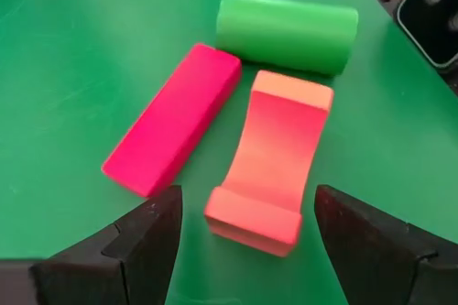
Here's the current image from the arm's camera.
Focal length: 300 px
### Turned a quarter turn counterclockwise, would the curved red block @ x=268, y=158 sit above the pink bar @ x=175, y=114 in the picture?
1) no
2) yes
2

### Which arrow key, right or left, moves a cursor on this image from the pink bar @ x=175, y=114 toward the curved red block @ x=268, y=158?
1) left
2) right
2

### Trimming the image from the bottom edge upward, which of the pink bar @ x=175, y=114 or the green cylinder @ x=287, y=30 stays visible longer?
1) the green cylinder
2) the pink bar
1

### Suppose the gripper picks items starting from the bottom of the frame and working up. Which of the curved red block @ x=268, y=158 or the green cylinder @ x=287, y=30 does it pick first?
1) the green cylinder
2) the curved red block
2

